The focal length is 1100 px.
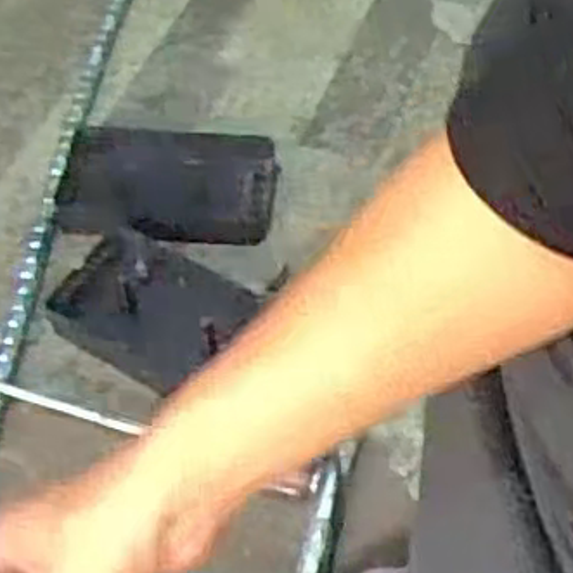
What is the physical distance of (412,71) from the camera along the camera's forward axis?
3.152 feet

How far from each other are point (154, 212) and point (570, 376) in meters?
0.473

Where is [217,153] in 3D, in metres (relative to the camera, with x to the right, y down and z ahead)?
(-0.055, -0.106, 0.875)

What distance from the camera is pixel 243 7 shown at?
1.028 metres

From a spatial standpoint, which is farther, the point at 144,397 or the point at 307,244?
the point at 307,244

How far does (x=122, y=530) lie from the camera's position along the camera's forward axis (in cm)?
43.5

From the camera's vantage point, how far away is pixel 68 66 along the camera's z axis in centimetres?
97.6

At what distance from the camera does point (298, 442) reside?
0.426m

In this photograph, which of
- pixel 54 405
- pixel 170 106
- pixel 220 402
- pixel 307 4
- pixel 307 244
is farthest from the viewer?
pixel 307 4

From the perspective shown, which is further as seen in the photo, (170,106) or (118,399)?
(170,106)

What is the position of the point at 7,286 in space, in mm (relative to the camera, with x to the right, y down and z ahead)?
(-205, 0, 807)

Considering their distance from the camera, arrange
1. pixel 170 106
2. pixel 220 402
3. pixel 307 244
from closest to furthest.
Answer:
pixel 220 402 → pixel 307 244 → pixel 170 106

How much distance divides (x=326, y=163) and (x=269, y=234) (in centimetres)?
8.8

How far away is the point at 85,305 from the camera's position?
2.551 feet

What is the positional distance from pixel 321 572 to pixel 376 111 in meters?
0.419

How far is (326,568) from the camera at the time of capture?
2.172ft

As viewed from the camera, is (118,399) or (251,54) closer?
(118,399)

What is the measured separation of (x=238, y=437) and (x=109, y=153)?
0.487 metres

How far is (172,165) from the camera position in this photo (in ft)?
2.839

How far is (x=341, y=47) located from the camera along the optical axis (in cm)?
97.8

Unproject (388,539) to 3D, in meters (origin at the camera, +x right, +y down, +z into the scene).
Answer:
(0.062, 0.152, 0.668)

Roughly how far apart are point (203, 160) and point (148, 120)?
0.069m
